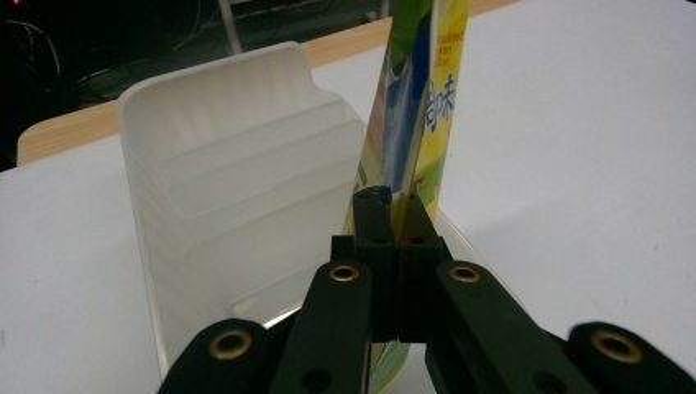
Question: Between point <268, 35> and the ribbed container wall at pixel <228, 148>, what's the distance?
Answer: approximately 165.8 cm

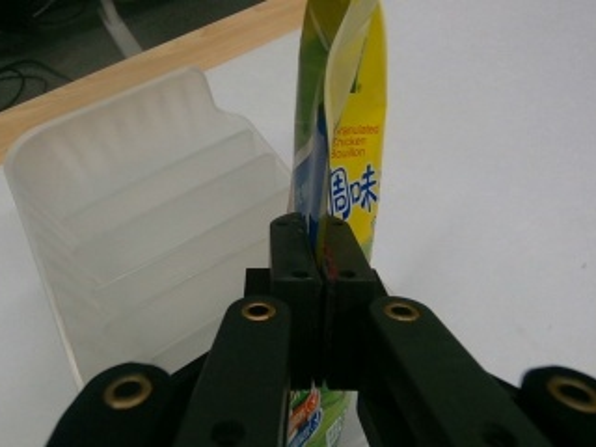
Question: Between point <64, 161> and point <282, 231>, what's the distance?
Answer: approximately 19.1 cm

